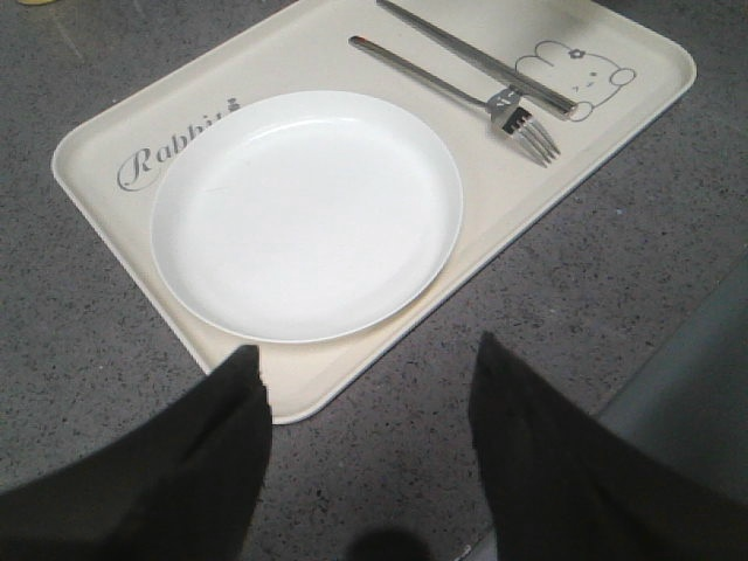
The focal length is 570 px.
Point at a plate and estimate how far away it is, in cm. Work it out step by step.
Position in the image: (307, 215)
Endpoints: (152, 216), (461, 216)
Apparent size = 461 - 152 = 309 px
Actual size: about 18.3 cm
Distance = focal length * actual size / apparent size = 570 * 18.3 / 309 = 33.8 cm
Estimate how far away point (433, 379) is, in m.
0.297
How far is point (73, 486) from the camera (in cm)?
6.8
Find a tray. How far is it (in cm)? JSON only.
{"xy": [627, 73], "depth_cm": 40.4}
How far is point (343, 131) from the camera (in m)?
0.387
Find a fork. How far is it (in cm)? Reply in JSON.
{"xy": [520, 125], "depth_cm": 36.6}
